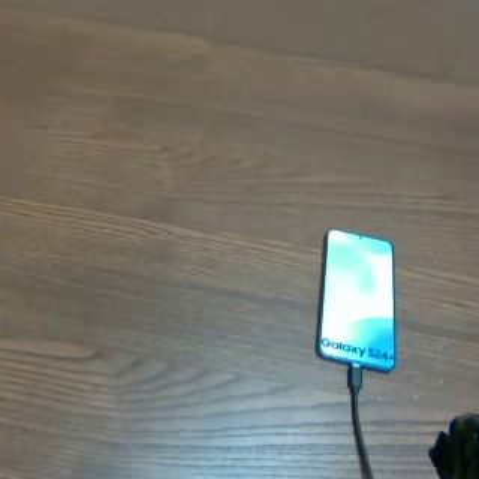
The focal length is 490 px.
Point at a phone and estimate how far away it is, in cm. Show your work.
Position in the image: (357, 300)
Edges: (321, 300), (394, 300)
Span in the image = 394 − 321 = 73 px
Physical span ≈ 7.8 cm
Depth = focal length × physical span ÷ span in the image = 490 × 7.8 ÷ 73 = 52.4 cm
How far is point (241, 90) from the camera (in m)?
0.68
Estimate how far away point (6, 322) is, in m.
0.46
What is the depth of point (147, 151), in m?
0.60
